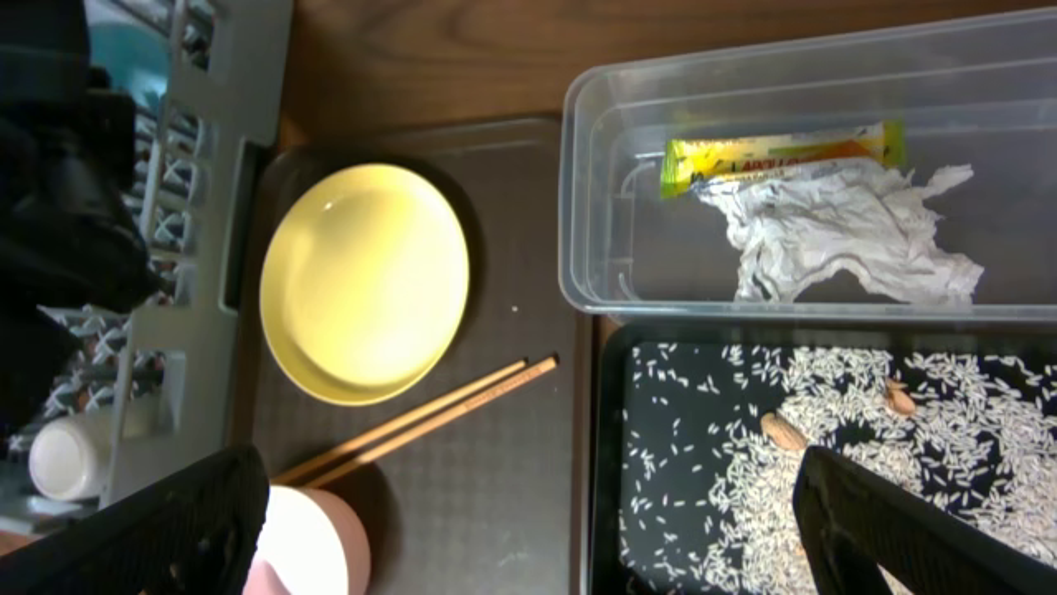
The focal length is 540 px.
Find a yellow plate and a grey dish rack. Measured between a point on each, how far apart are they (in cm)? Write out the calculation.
Yellow plate: pixel (365, 278), depth ≈ 42.7 cm
Grey dish rack: pixel (159, 352), depth ≈ 39.8 cm
Difference across the image ≈ 15.7 cm
Depth difference = 42.7 − 39.8 = 2.9 cm
Distance = √(difference across the image² + depth difference²) = √(15.7² + 2.9²) = 16.0 cm
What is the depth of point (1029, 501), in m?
0.281
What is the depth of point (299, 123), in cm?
48.1
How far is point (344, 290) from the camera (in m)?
0.432
